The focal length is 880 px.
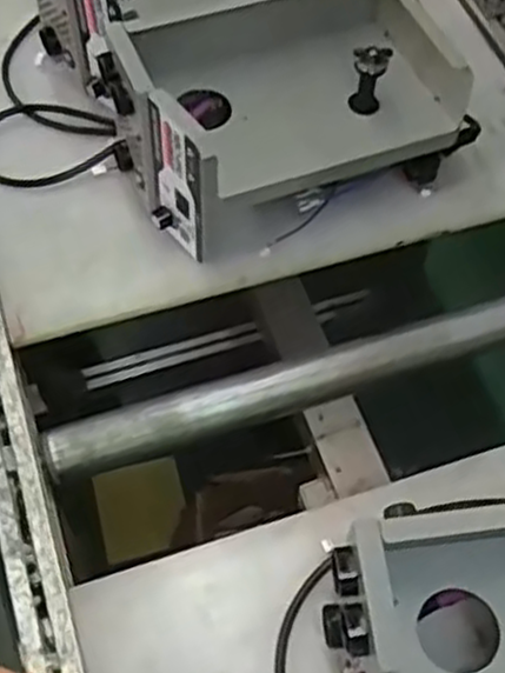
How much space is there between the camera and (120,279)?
808 millimetres

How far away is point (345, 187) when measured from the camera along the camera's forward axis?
0.833 m

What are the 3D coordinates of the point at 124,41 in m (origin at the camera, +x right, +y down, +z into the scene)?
(-0.112, -0.259, 0.778)

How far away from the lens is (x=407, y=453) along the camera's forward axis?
0.859m

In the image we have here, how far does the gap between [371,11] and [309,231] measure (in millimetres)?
221

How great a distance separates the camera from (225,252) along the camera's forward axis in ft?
2.657

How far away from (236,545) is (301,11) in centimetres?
49.2

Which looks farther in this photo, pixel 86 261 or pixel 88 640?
pixel 86 261

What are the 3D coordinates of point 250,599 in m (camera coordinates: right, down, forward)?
(-0.002, 0.199, 0.658)

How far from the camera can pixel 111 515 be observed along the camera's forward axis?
4.791ft

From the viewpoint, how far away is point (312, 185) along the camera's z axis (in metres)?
0.773

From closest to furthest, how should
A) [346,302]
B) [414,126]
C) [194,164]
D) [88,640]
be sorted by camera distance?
1. [88,640]
2. [194,164]
3. [414,126]
4. [346,302]

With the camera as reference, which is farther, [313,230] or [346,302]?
[346,302]

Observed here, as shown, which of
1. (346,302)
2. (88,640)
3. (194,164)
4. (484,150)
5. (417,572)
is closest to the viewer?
(417,572)

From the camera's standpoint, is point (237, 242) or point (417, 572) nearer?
point (417, 572)

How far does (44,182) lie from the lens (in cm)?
85.9

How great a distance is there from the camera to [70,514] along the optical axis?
1453 mm

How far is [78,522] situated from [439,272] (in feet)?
2.437

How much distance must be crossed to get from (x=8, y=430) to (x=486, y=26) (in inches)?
27.60

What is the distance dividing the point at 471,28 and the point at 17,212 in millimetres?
557

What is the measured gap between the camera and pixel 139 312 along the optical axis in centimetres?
79.8

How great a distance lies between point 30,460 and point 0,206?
269 mm

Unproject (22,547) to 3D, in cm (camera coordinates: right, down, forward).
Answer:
(-17.6, 16.2, 67.5)
